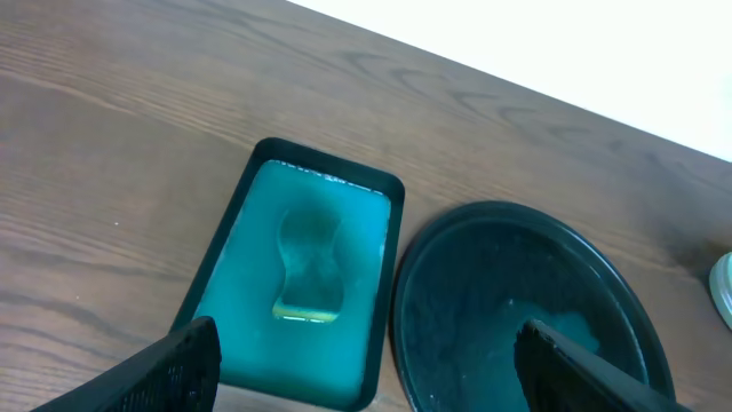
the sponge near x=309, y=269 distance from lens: 0.405 meters
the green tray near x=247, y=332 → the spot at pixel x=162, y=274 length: 0.106 meters
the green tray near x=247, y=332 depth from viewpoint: 0.366 meters
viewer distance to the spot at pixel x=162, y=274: 0.376 meters
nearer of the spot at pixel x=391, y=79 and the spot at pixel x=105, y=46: the spot at pixel x=105, y=46
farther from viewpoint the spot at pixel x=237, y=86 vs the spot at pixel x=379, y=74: the spot at pixel x=379, y=74
